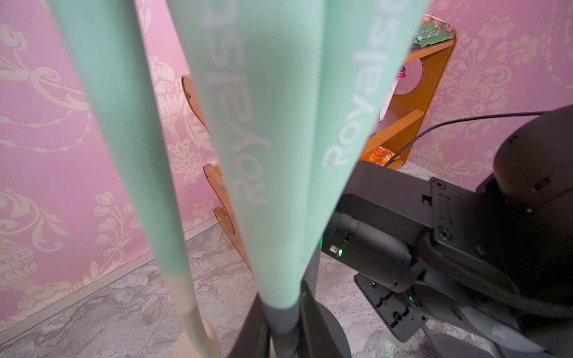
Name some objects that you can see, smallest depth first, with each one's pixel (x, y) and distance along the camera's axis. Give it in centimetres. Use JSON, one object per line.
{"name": "wooden shelf", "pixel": [417, 53], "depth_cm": 32.6}
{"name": "green packet", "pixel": [432, 30], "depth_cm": 34.7}
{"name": "wooden shelf", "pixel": [397, 117], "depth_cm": 46.6}

